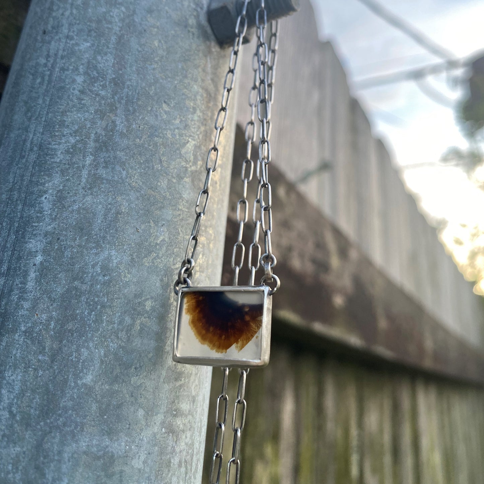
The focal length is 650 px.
I want to know how far the silver pendant located at (223, 326) is from the silver bezel setting located at (230, 360). approx. 0.3 inches
Camera distance of the silver bezel setting located at (230, 360)? approx. 5.2 inches
What's the depth to pixel (155, 231)? approx. 5.7 inches
What is the distance between the camera and the silver pendant located at (223, 326)? approx. 5.4 inches
Tell me: pixel (48, 341) or pixel (61, 26), which is nearer the camera? pixel (48, 341)
How much is the distance from pixel (155, 231) to pixel (61, 26)? approx. 2.1 inches
